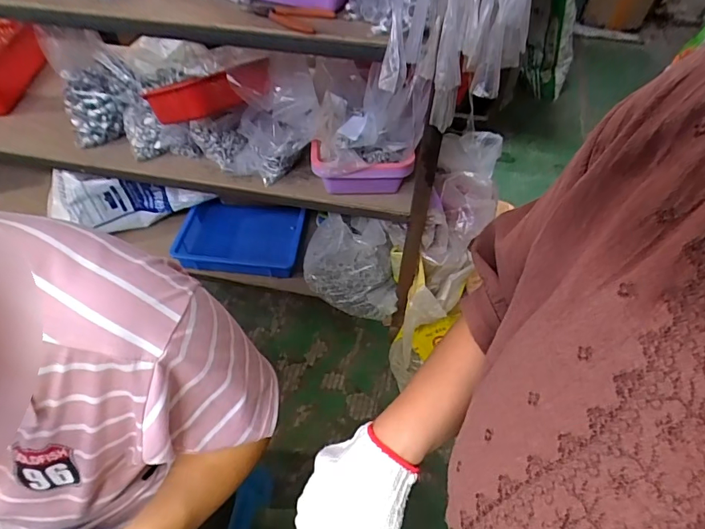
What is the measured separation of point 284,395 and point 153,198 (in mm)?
684

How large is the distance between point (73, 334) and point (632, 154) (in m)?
0.363

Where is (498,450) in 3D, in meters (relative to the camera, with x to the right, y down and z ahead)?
(0.074, 0.095, 0.227)

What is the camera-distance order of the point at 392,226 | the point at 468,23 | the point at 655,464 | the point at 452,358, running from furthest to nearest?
the point at 392,226 → the point at 468,23 → the point at 452,358 → the point at 655,464

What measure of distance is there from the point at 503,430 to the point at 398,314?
1044 millimetres

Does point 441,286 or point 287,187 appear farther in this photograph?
point 441,286

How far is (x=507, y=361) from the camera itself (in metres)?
0.248

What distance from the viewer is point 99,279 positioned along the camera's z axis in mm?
336

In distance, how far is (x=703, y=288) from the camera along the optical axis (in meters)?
0.174

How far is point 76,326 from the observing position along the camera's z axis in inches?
12.59

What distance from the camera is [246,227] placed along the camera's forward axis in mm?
1346

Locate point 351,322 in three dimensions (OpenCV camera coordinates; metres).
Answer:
(-0.005, 0.188, 1.451)

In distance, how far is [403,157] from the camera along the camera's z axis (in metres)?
0.966

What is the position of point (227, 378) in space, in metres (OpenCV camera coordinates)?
(-0.113, 0.103, 0.404)

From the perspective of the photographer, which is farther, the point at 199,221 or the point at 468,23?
the point at 199,221

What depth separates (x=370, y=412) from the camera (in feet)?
4.215

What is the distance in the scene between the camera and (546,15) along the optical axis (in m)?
2.432

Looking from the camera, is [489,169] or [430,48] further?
[489,169]

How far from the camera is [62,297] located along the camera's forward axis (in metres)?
0.322

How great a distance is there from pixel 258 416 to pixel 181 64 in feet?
2.667

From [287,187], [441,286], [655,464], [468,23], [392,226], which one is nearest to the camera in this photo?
[655,464]

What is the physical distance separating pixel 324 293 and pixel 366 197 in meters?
0.320

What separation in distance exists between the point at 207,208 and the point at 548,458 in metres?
1.320
